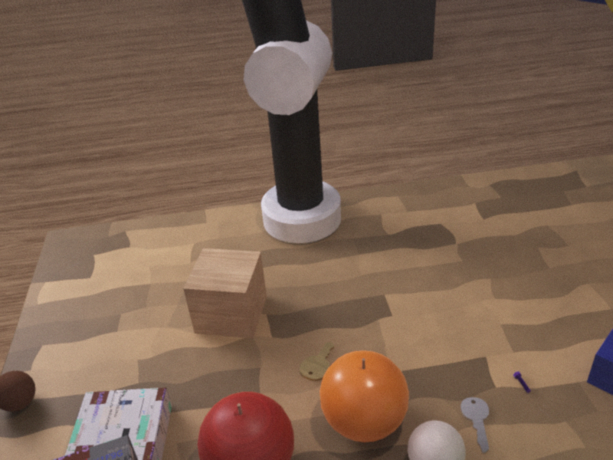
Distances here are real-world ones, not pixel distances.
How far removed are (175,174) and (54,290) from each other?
5.024ft

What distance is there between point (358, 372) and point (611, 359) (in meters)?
0.212

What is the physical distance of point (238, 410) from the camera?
0.443 m

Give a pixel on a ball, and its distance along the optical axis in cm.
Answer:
(16,390), 52.7 cm

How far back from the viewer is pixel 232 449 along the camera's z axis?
432 mm

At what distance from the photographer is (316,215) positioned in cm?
69.5

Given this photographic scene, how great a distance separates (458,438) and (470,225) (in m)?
0.321

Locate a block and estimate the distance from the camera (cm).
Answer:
(226, 293), 56.6 cm

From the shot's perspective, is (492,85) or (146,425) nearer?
(146,425)

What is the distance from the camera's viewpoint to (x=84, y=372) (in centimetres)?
57.7

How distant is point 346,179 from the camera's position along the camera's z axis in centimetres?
207.0

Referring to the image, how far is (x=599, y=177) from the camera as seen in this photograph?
78.3 centimetres

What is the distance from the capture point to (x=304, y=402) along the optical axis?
53.3 cm

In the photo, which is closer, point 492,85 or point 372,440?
point 372,440

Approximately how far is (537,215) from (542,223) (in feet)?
0.056

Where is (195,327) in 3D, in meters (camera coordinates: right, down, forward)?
(-0.110, 0.096, 0.603)

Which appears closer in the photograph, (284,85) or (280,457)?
(280,457)

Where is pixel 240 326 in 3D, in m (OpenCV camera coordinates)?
(-0.064, 0.092, 0.590)

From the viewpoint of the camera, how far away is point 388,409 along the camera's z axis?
18.23 inches

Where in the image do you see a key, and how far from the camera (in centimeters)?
(316, 364), 56.2 centimeters
